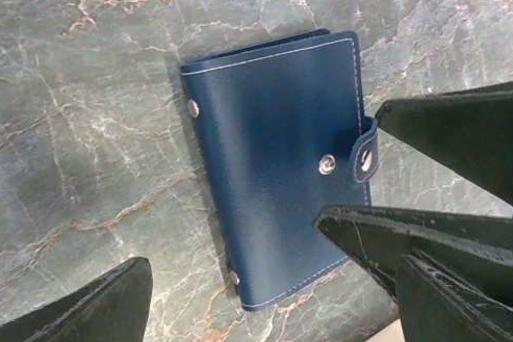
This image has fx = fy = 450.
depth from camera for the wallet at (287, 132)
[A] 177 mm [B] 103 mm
A
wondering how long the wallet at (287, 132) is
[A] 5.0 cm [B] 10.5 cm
B
